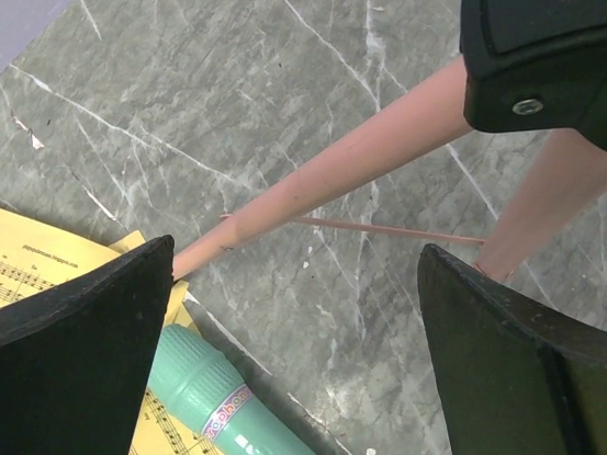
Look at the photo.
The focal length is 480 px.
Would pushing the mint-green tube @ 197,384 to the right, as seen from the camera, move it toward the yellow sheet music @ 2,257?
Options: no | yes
no
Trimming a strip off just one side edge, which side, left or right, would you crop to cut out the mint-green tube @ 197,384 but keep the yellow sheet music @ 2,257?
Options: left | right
right
